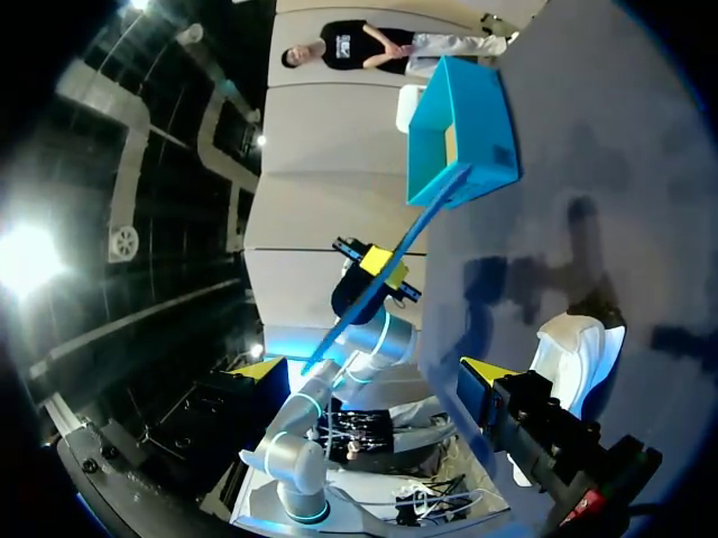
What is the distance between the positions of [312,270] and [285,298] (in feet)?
1.258

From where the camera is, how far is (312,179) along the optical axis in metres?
1.750

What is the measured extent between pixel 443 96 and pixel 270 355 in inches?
87.38

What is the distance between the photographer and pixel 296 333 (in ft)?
6.684

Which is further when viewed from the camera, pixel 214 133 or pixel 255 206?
pixel 214 133

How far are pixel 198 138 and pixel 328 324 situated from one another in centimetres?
428.5

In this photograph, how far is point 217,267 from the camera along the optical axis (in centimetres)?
452.4

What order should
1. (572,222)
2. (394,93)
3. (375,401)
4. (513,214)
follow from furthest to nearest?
1. (375,401)
2. (394,93)
3. (513,214)
4. (572,222)

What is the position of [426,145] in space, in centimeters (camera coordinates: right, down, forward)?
(17.6, -44.1, 69.6)

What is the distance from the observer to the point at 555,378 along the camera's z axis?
23.3cm

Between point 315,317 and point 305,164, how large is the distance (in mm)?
1312

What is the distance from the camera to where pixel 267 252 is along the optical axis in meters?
1.611

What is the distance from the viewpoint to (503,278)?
0.442 metres

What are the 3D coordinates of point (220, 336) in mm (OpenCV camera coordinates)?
(-3705, 1470, 4674)

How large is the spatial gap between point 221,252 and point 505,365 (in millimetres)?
5702

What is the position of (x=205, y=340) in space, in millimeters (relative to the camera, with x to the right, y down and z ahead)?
(-3775, 1444, 4163)

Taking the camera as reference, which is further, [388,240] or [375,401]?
[375,401]

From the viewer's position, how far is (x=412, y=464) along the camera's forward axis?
2.227 metres

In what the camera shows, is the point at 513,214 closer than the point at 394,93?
Yes

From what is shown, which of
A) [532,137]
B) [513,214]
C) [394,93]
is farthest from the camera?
[394,93]

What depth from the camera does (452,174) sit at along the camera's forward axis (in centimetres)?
40.7

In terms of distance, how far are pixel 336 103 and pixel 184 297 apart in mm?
4396

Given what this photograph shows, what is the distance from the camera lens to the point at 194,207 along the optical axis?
3.513 m
